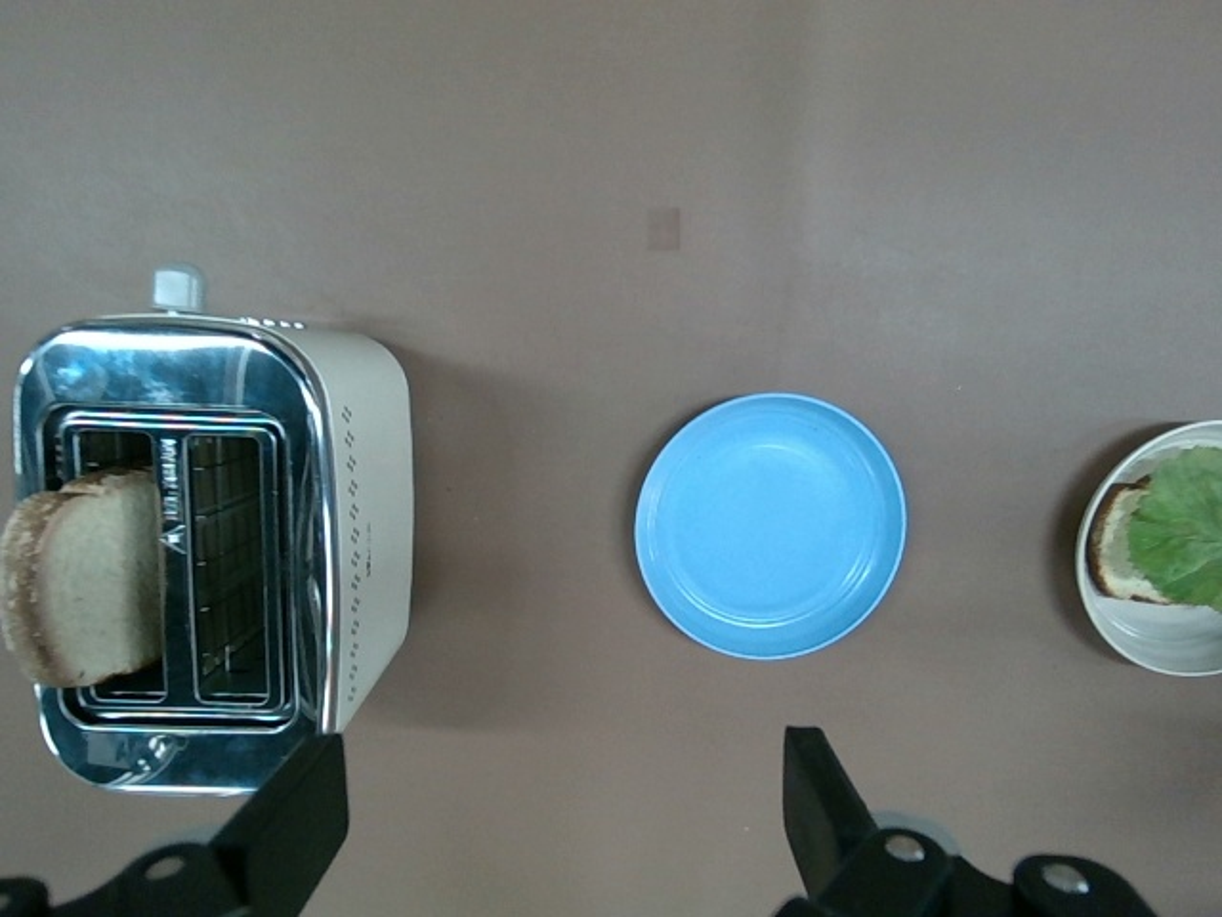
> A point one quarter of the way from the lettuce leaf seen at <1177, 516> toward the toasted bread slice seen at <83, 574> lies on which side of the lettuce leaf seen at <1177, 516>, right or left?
left
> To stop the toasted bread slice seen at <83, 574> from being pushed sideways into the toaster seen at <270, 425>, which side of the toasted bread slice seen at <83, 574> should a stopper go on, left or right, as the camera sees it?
right
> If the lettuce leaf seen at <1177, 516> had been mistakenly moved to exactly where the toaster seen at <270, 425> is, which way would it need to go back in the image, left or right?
right
